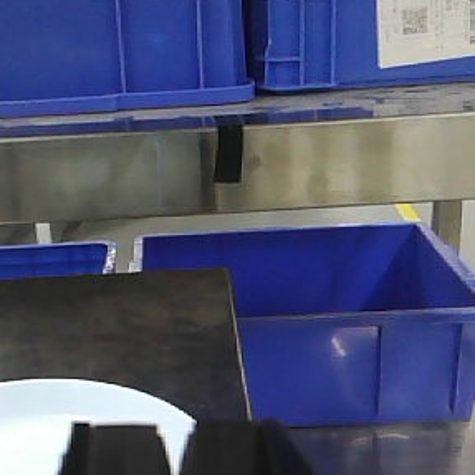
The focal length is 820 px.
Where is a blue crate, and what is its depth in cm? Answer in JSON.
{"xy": [359, 316], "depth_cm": 106.5}
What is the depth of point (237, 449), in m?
0.106
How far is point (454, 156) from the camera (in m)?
0.535
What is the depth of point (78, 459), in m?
0.104
